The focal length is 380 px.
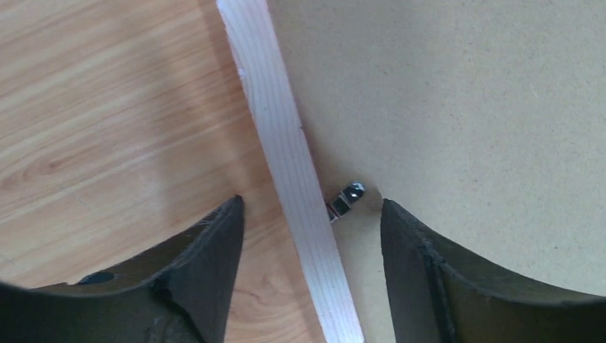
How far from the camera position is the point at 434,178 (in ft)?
0.507

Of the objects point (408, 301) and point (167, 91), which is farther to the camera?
point (167, 91)

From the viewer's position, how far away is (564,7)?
145 millimetres

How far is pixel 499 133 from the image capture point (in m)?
0.154

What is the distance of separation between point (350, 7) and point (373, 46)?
16 mm

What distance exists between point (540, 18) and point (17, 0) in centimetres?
18.9

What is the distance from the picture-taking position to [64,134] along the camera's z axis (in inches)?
5.35

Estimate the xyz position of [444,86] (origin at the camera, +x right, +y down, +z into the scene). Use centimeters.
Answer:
(5.6, -3.3, 14.5)

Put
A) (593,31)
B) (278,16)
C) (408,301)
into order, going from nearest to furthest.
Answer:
(408,301) → (278,16) → (593,31)

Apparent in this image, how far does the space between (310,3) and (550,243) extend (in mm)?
152

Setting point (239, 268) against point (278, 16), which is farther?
point (239, 268)

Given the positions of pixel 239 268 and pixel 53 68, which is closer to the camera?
pixel 53 68

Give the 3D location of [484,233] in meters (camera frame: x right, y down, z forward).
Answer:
(0.080, 0.027, 0.165)

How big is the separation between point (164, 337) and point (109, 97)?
0.314 ft

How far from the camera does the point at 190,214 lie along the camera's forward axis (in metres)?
0.151

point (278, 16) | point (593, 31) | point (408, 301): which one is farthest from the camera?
point (593, 31)

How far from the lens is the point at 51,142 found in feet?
0.446

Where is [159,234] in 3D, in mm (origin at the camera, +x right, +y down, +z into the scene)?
(-57, 25, 151)

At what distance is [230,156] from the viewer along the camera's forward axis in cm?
14.7

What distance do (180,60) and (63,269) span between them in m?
0.093

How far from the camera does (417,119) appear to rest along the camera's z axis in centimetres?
14.7

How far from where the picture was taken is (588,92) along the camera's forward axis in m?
0.156

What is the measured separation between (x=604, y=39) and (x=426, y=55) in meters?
0.081
